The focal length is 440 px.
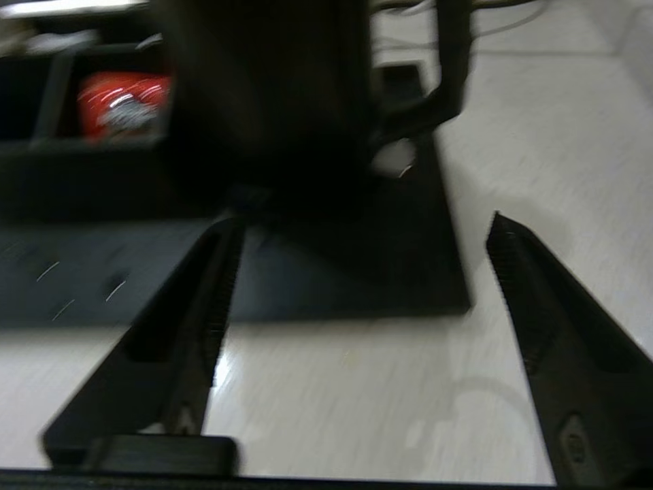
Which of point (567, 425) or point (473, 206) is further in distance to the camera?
point (473, 206)

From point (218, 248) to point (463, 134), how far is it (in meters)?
0.285

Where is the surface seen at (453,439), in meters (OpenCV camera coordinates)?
(0.063, 0.096, 0.214)

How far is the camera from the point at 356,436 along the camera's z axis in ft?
0.719

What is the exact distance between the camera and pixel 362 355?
243 millimetres

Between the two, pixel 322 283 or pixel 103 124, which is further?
pixel 103 124

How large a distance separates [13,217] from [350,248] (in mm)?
246

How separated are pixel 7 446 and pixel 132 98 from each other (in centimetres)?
22.7

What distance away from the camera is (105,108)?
1.025ft

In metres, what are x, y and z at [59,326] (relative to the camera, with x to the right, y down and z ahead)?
(-0.162, 0.050, 0.268)

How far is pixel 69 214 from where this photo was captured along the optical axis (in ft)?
1.030

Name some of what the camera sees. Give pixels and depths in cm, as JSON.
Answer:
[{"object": "kettle", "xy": [269, 89], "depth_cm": 23.7}]

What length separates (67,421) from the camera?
0.214 ft

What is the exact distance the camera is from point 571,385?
0.077 metres

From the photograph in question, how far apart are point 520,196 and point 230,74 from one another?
202 mm

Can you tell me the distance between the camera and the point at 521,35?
0.407 meters

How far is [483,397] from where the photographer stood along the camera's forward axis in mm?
225

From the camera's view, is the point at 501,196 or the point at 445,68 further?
the point at 501,196
